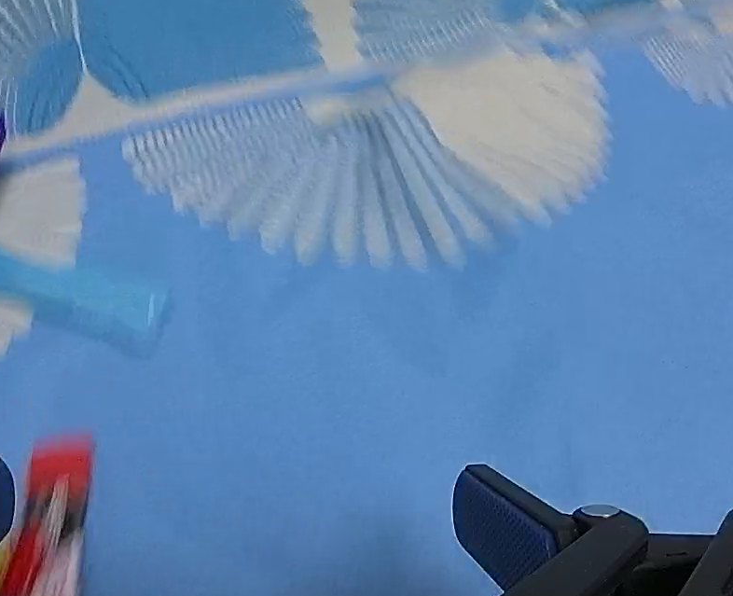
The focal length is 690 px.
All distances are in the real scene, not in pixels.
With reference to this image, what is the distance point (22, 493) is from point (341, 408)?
111 millimetres

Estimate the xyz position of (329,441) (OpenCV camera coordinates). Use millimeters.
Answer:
(-11, 46, 223)

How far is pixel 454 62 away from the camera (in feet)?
1.282

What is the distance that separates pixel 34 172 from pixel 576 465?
29.1 cm

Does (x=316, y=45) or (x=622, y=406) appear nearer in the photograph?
(x=622, y=406)

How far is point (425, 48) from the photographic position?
1.333 feet

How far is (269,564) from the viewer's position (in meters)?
0.192

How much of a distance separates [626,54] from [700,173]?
4.91 inches

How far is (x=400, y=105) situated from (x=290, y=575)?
250 millimetres

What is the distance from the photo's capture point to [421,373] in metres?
0.242

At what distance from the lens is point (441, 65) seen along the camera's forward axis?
39.1cm

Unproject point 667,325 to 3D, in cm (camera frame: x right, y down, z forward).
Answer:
(11.9, 1.0, 25.6)

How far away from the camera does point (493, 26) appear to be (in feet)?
1.380

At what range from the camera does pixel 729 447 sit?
0.215 metres

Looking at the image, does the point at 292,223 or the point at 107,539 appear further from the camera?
the point at 292,223

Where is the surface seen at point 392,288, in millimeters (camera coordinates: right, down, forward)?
(10, -4, 273)

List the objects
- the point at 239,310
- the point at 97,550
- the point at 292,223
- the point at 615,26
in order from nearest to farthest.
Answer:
the point at 97,550, the point at 239,310, the point at 292,223, the point at 615,26

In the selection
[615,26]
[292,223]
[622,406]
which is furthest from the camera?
[615,26]

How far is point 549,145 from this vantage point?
338 millimetres

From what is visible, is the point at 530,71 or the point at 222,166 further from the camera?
the point at 530,71

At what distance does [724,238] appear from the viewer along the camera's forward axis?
0.956ft

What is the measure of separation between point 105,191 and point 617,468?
261mm

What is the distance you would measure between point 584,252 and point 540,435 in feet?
0.312
